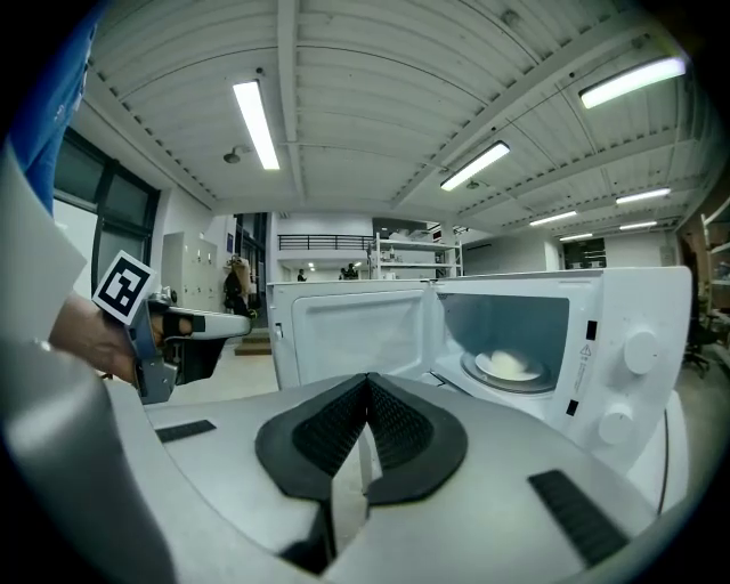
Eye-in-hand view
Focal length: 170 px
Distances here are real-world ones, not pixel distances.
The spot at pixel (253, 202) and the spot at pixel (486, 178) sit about 441 centimeters from each other.
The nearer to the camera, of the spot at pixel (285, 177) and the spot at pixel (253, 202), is the spot at pixel (285, 177).
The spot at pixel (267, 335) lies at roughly 272 centimeters from the camera.
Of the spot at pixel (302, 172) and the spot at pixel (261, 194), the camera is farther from the spot at pixel (261, 194).
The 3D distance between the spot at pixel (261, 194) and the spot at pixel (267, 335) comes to 272 centimeters.
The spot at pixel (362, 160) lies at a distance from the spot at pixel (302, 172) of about 98 centimeters.
